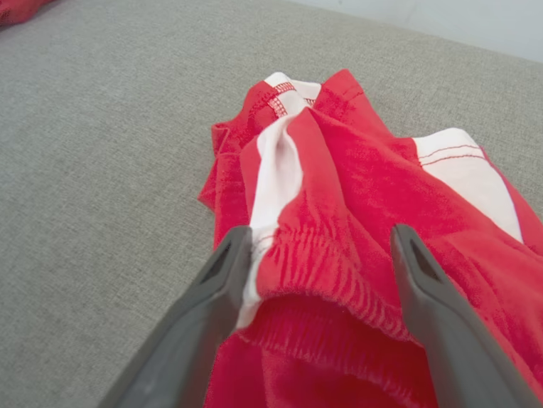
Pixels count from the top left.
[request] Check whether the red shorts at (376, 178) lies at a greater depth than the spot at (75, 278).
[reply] No.
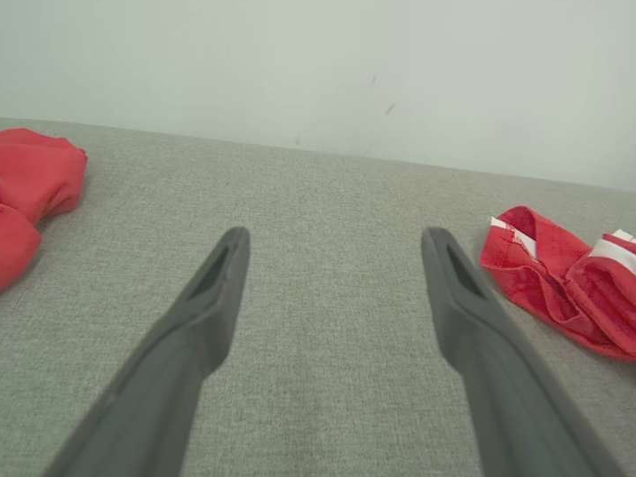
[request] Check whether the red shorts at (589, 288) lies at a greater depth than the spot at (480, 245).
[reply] No.
